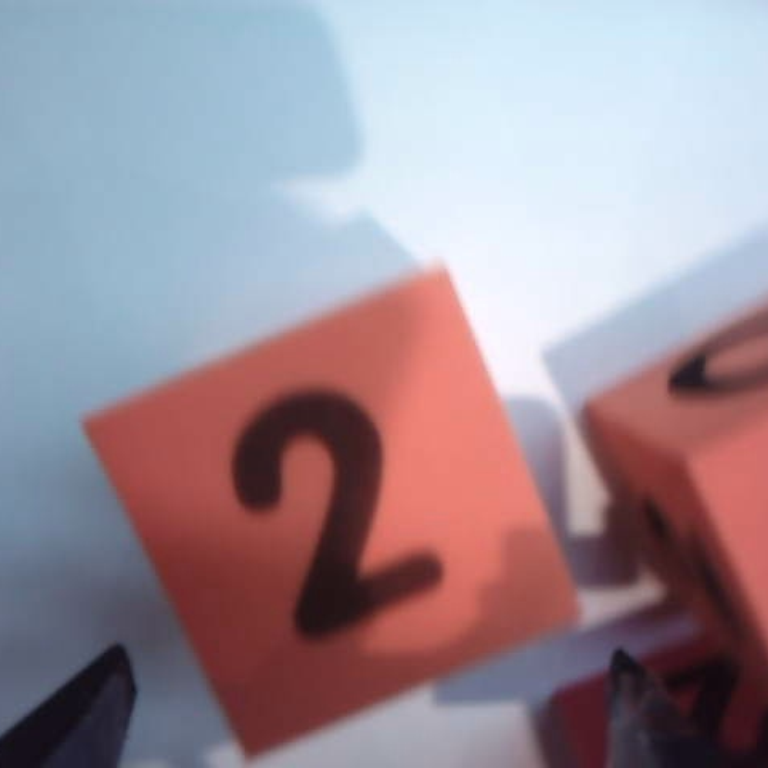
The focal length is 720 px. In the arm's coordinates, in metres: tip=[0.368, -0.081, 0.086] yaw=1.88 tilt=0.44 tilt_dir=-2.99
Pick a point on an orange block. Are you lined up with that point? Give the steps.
Orange block: pixel (325, 488)
Going straight down, the gripper lands at: (367, 663)
Error right in the picture ~ -0.006 m
Error up in the picture ~ 0.024 m
Picture right, in the arm's axes = (cos(yaw), sin(yaw)) = (cos(1.88), sin(1.88)) = (-0.304, 0.953)
Picture up, in the arm's axes = (-sin(yaw), cos(yaw)) = (-0.953, -0.304)
Move = error right * picture right + error up * picture up = -0.006 * (-0.304, 0.953) + 0.024 * (-0.953, -0.304) = (-0.021, -0.013) m
Target = tip + move = (0.368, -0.081) + (-0.021, -0.013) = (0.347, -0.094) m
Distance to move = sqrt((-0.021)**2 + (-0.013)**2) = 0.025 m
Lined up (within 0.02 m)? 0.025 >= 0.02, so no
